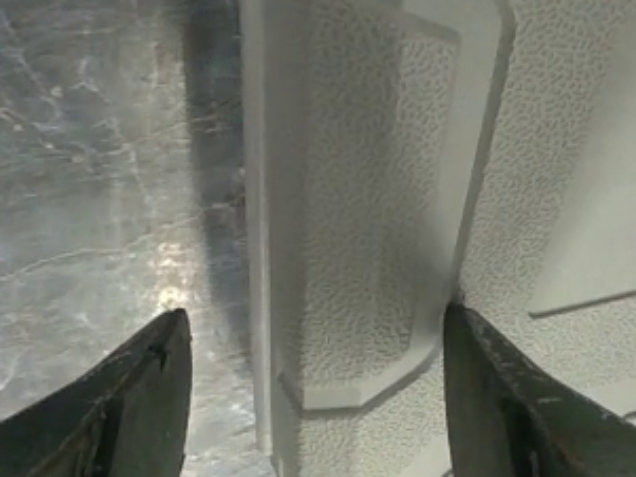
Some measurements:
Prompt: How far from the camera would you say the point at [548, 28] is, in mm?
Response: 113

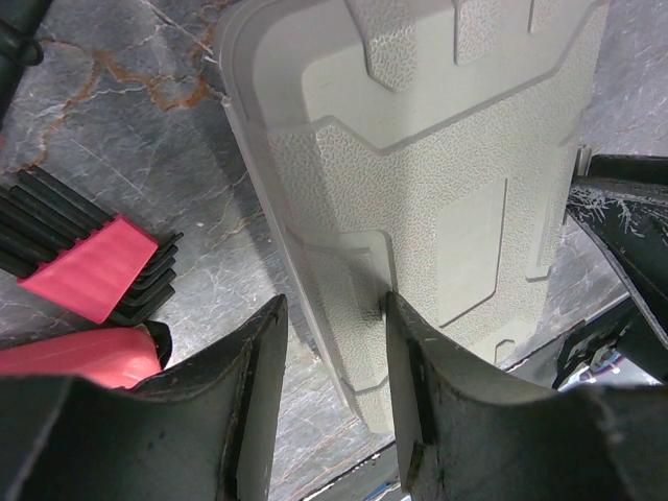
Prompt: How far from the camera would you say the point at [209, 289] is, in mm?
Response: 165

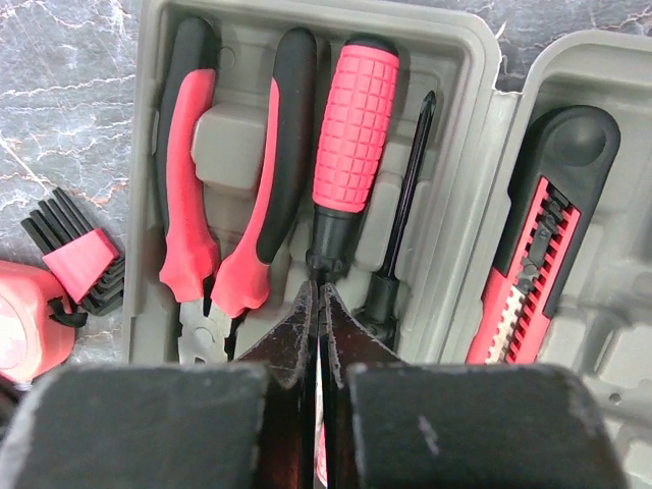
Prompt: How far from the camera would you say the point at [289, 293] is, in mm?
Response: 161

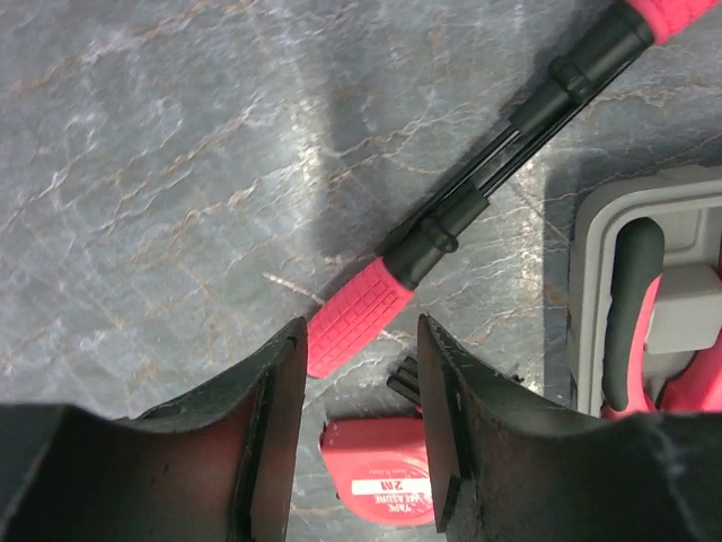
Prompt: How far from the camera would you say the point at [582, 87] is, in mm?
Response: 131

